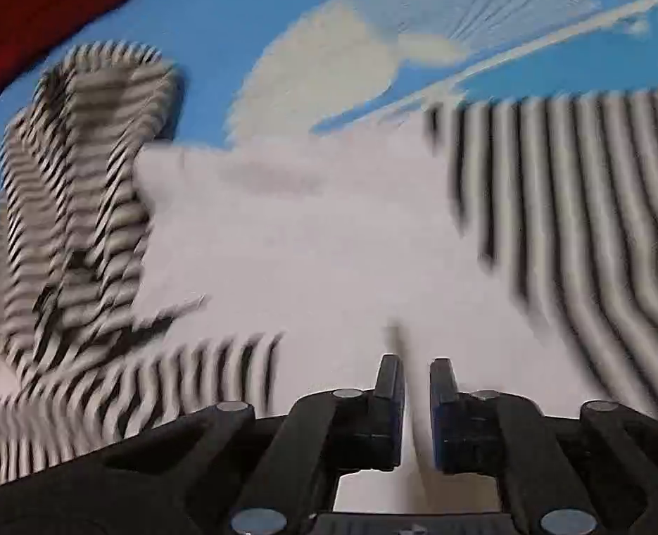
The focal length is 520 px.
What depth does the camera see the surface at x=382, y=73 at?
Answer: 33.9 cm
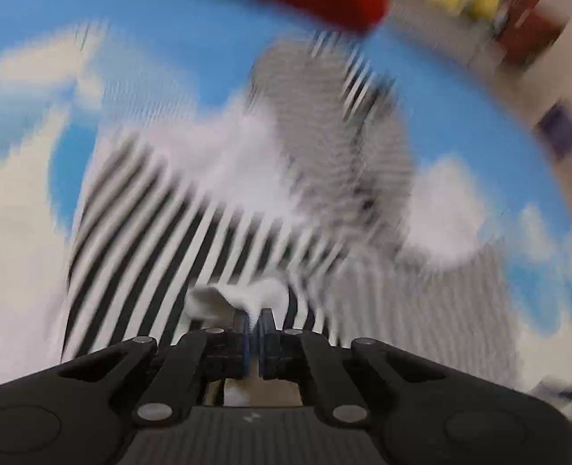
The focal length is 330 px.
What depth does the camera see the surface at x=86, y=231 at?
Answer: 21.7 cm
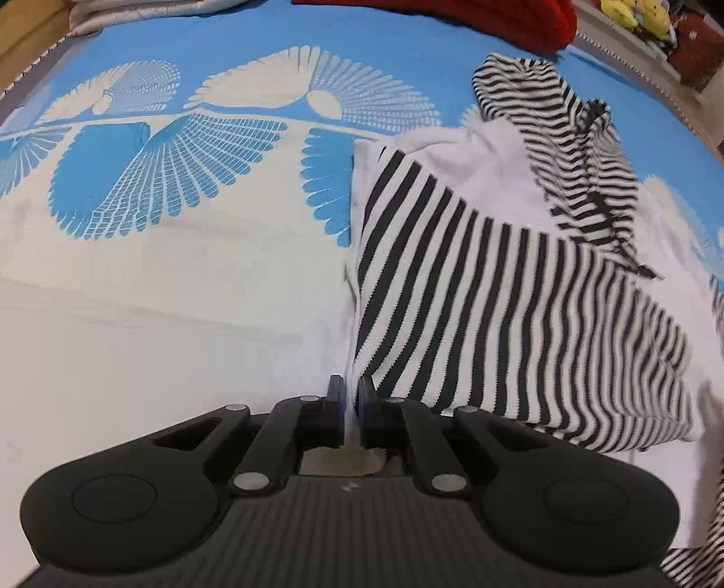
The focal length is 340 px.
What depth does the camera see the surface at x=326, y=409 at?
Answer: 10.7 cm
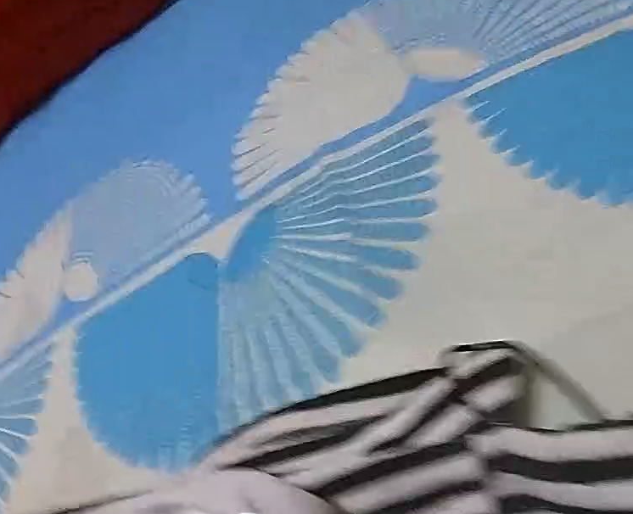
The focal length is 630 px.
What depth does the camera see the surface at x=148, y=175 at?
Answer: 49.7 cm
